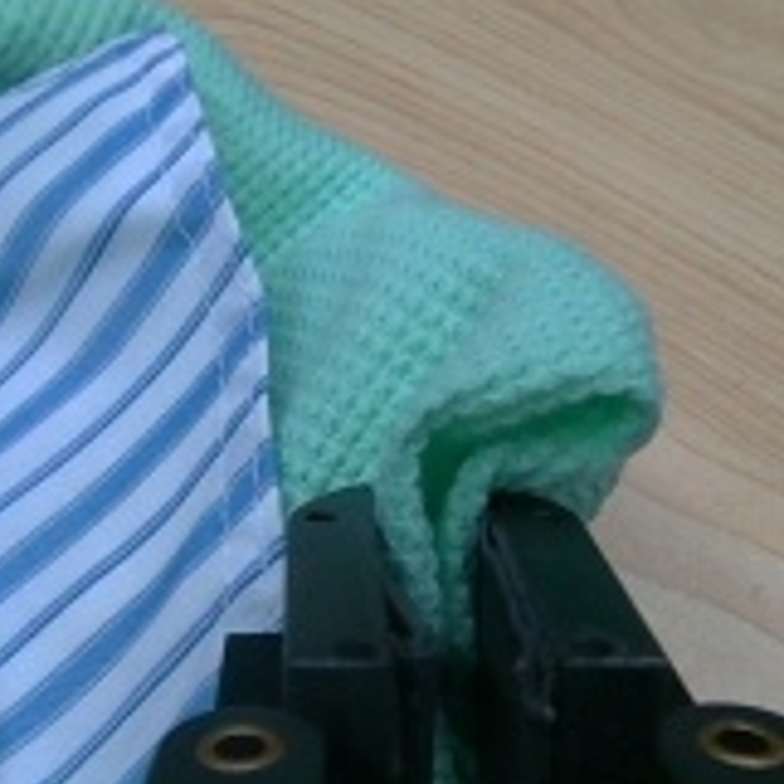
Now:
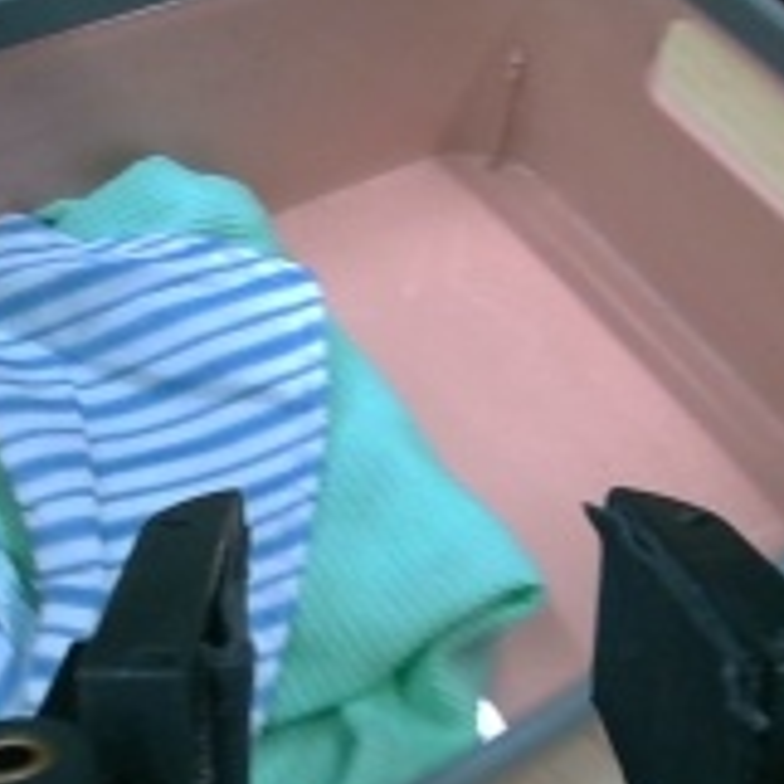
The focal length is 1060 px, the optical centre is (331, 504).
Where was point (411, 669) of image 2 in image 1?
out of view
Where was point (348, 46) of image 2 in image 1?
out of view
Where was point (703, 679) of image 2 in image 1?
on the gripper
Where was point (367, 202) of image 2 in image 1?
out of view
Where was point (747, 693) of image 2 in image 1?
on the gripper
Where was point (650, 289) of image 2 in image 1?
out of view
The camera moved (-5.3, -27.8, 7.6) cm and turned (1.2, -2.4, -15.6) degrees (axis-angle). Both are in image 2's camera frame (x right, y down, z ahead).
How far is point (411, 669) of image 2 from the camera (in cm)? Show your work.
Same point in image 1: out of view, so can't triangulate
Depth by eye ≈ 22.6 cm
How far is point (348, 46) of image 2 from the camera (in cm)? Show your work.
Same point in image 1: out of view, so can't triangulate
Depth by eye ≈ 28.7 cm
